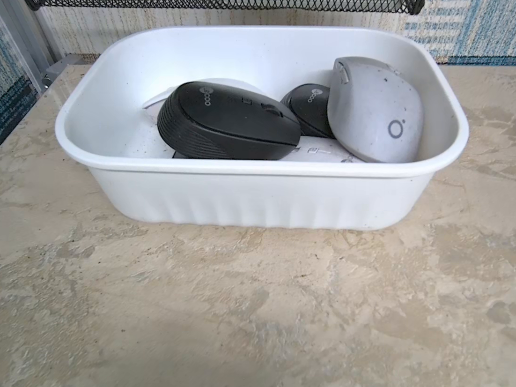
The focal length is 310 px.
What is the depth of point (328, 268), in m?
0.20
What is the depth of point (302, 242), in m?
0.21
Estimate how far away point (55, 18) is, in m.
0.38
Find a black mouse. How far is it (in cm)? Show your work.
Pixel: (225, 122)
Opposite edges: (157, 118), (299, 123)
Size in pixels = √((299 − 157)² + (123 − 118)²) = 142 px
Actual size ≈ 9.7 cm
Depth = focal length × actual size ÷ size in pixels = 310 × 9.7 ÷ 142 = 21.2 cm
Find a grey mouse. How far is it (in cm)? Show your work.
Pixel: (376, 112)
Opposite edges: (327, 105), (423, 115)
Size in pixels = √((423 − 327)² + (115 − 105)²) = 97 px
Actual size ≈ 6.2 cm
Depth = focal length × actual size ÷ size in pixels = 310 × 6.2 ÷ 97 = 19.8 cm
